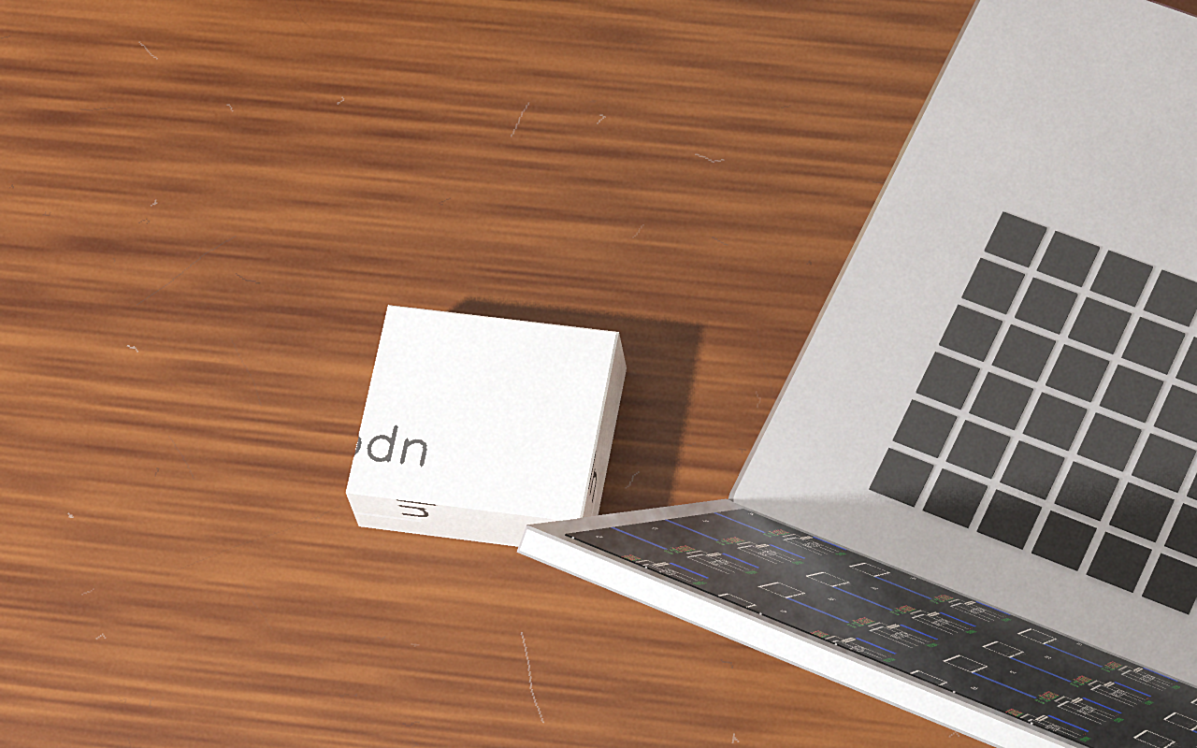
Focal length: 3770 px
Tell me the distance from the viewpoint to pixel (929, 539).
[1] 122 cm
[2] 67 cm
1
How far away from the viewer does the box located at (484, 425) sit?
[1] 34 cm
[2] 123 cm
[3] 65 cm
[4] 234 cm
2
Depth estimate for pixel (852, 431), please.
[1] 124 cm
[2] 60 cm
1
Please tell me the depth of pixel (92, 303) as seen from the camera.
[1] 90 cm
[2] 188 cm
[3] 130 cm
3
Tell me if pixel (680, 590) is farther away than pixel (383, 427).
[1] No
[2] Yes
1
